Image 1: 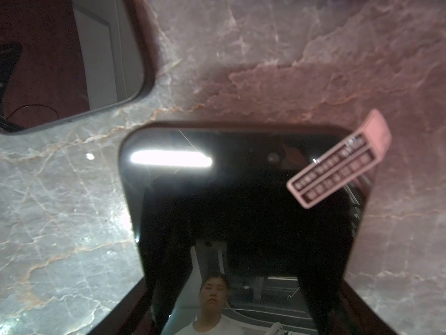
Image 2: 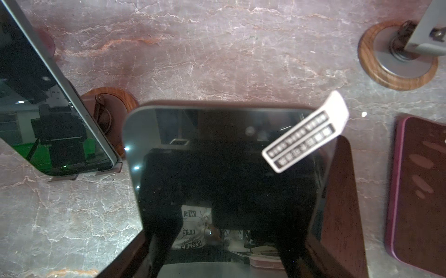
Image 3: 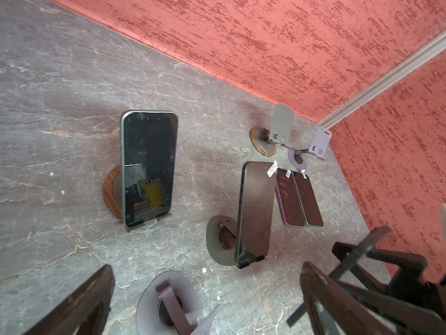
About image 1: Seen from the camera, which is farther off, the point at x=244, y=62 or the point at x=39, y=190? point at x=39, y=190
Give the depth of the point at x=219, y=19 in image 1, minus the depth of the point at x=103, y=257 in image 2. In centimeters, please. -9.3
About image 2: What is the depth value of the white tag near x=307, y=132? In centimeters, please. 5.0
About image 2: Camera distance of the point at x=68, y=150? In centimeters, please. 14.2
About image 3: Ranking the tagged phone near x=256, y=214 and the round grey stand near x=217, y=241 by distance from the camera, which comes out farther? round grey stand
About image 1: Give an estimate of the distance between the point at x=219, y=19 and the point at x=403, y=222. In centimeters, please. 12.0
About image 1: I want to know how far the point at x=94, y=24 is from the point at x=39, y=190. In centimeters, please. 7.4
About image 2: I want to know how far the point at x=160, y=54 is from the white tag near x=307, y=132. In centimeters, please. 22.5
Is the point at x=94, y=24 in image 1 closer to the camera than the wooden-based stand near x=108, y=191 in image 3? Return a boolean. True
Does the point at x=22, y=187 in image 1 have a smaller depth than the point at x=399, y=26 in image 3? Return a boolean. True
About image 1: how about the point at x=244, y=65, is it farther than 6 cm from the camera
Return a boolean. True
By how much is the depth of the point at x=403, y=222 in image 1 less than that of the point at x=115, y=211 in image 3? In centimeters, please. 17.6
